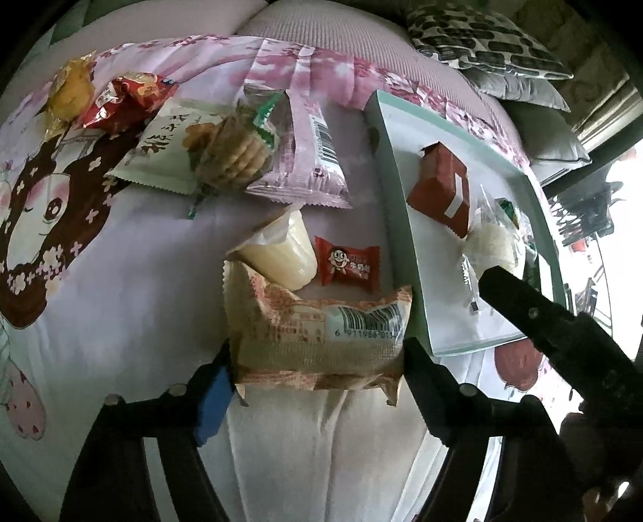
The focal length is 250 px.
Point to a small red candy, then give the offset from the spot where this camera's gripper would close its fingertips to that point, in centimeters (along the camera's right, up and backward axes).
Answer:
[347, 263], offset (1.5, 4.2, -0.8)

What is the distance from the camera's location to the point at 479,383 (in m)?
0.161

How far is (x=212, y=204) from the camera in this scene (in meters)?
0.136

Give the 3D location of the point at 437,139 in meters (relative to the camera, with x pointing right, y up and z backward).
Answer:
(0.135, 0.159, -0.229)

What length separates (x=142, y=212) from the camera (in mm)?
120

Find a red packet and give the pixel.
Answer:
[124, 100]

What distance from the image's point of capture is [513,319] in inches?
3.27

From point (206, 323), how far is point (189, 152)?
103 mm

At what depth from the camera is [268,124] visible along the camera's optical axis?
4.34 inches

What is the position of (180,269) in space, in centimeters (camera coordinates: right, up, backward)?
(-7.8, 0.4, -12.1)

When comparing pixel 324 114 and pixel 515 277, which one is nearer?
pixel 515 277

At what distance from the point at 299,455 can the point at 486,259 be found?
0.172 metres

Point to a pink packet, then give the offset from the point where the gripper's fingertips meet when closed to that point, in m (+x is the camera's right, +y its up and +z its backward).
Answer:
(317, 152), offset (-0.002, 0.106, 0.002)

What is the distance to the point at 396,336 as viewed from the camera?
0.102 meters

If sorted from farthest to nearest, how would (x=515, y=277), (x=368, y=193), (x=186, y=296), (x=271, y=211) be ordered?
(x=368, y=193) → (x=271, y=211) → (x=186, y=296) → (x=515, y=277)

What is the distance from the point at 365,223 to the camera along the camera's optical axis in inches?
6.50

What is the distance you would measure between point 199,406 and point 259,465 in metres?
0.073

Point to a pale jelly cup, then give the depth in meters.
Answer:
(281, 252), 0.111 meters

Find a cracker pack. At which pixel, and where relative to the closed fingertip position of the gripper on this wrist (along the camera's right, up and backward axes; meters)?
(228, 152), offset (-0.044, 0.095, 0.028)

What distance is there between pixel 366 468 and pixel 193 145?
228 millimetres

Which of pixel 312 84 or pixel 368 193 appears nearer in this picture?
pixel 368 193

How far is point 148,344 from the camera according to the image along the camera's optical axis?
0.105m

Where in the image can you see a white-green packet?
[160,152]
